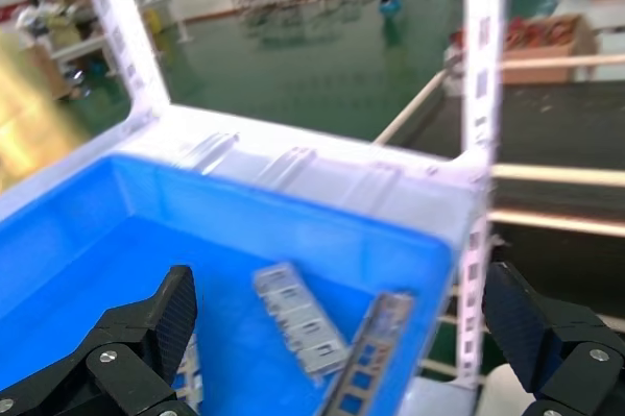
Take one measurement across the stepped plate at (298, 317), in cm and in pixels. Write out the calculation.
Physical size ≈ 3.8 cm
Edge pixels: (281, 331), (318, 304)
Apparent size = sqrt((318 - 281)^2 + (331 - 304)^2) = 46 px
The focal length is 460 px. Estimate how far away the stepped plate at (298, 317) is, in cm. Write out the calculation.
Distance = focal length * physical size / apparent size = 460 * 3.8 / 46 = 38.0 cm
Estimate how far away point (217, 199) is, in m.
0.43
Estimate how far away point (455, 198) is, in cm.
50.6
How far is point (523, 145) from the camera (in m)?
1.20
